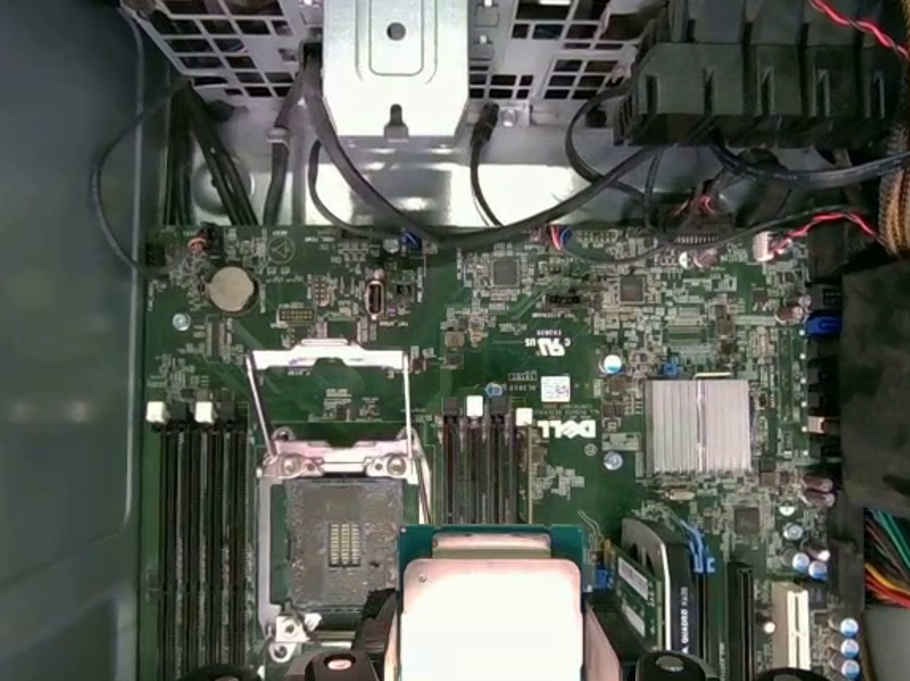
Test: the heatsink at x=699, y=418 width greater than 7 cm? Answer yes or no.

No

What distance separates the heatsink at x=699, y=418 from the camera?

28.0 cm

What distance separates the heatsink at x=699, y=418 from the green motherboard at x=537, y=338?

8.0 cm

